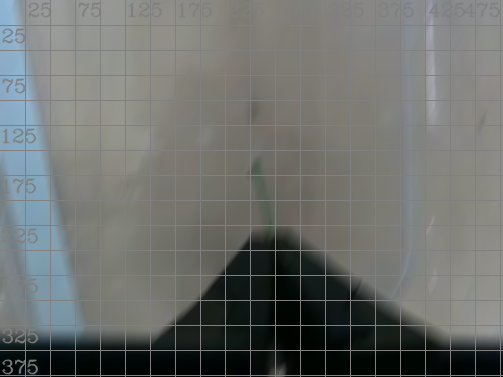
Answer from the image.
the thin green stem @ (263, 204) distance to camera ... 4.8 inches.
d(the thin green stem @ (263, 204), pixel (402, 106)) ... 1.9 inches.
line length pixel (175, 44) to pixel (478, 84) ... 3.5 inches.
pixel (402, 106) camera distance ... 4.8 inches.
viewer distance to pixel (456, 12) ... 4.7 inches.
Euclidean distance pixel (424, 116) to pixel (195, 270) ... 3.2 inches.
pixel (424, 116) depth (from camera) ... 4.9 inches.
